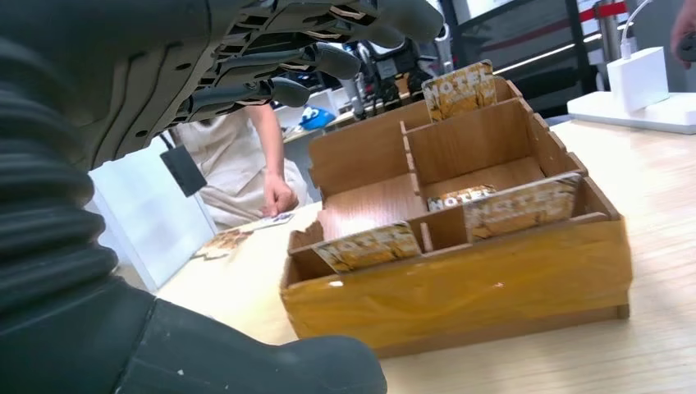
Say the depth of pixel column 458, row 264. (in cm) 18.6 cm
How far from the camera would you say pixel column 477, row 255 is, in cm? 18.3 cm
What's the distance between pixel column 458, row 264 and pixel column 477, row 255, in cm? 1.1 cm
